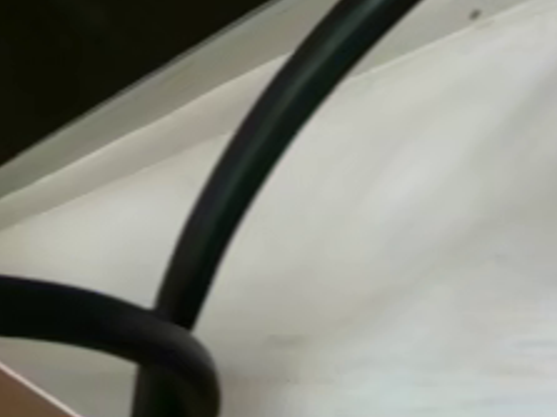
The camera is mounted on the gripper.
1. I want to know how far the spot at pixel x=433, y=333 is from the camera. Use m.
0.520m
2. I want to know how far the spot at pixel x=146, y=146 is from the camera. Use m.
0.479m
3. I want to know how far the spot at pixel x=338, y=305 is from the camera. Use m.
0.538m
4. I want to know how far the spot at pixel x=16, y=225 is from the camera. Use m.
0.632m
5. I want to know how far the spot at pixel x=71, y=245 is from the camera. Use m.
0.620m
